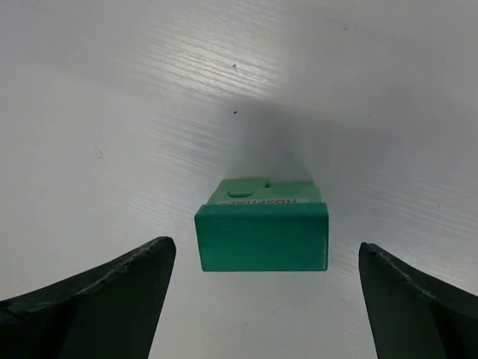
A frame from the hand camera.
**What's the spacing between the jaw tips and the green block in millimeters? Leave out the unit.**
10

